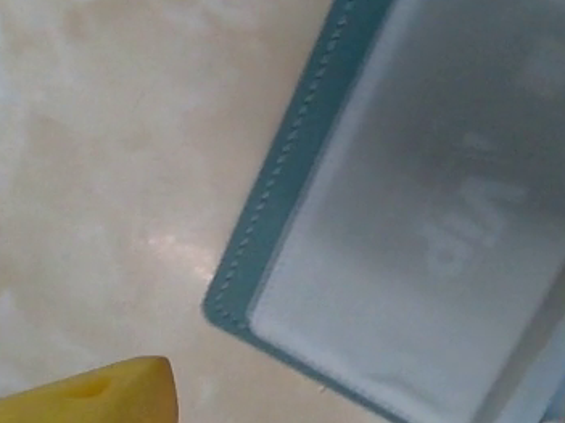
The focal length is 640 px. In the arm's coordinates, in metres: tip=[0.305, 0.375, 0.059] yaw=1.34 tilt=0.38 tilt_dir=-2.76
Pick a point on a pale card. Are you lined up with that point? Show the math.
Pale card: at (466, 224)
Where the gripper would land: (414, 294)
Error right in the image ≈ 0.011 m
Error up in the image ≈ 0.015 m
Image right, in the arm's axes = (cos(yaw), sin(yaw)) = (cos(1.34), sin(1.34)) = (0.229, 0.973)
Image up, in the arm's axes = (-sin(yaw), cos(yaw)) = (-0.973, 0.229)
Move = error right × image right + error up × image up = 0.011 × (0.229, 0.973) + 0.015 × (-0.973, 0.229) = (-0.012, 0.014) m
Goal = tip + move = (0.305, 0.375) + (-0.012, 0.014) = (0.293, 0.389) m
Distance to move = √((-0.012)² + 0.014²) = 0.018 m
Lined up (within 0.02 m)? 0.018 < 0.02, so yes
